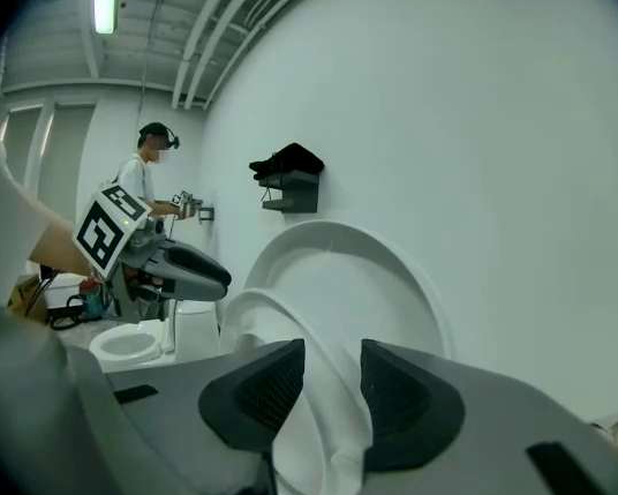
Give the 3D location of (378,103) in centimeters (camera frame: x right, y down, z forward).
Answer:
(15.3, -34.0, 32.1)

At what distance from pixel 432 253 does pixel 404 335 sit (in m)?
0.185

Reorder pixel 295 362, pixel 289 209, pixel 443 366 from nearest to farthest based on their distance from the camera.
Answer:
pixel 443 366
pixel 295 362
pixel 289 209

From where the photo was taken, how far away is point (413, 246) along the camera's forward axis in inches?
11.22

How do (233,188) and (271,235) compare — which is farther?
(233,188)

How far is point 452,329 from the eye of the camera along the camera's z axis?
0.742 feet

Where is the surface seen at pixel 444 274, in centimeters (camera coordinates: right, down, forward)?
(23.0, 4.5, 24.4)

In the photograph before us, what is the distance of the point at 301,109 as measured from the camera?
0.525 metres

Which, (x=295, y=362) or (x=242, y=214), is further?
(x=242, y=214)

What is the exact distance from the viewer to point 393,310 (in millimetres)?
157

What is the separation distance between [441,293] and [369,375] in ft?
0.812

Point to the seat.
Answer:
(265, 316)

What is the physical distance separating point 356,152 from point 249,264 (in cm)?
65.4

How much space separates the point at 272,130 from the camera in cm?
66.1

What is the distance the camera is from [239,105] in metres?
1.038

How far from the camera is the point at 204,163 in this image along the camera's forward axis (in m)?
1.739

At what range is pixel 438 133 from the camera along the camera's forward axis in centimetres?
23.7

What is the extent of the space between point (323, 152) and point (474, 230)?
0.408 metres
